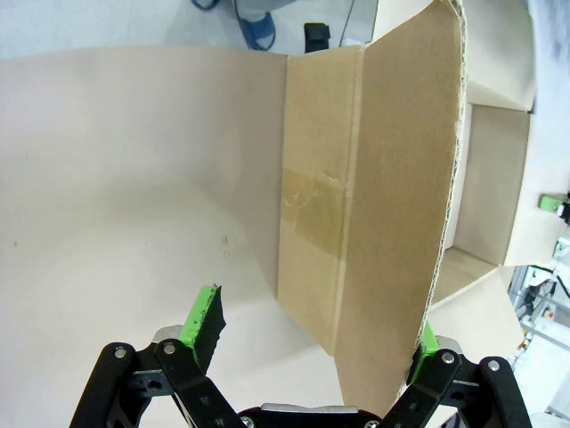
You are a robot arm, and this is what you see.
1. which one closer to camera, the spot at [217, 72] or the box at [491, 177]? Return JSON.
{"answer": "spot at [217, 72]"}
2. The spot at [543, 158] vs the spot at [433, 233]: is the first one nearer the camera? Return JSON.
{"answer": false}
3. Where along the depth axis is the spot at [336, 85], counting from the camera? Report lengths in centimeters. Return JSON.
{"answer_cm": 21.6}
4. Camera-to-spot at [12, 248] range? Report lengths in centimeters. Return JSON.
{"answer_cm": 19.9}
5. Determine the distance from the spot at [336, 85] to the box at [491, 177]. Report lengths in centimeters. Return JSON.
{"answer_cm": 35.2}
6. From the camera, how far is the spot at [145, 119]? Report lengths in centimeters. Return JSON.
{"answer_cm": 23.3}
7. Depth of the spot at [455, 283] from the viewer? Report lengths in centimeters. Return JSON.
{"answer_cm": 38.6}
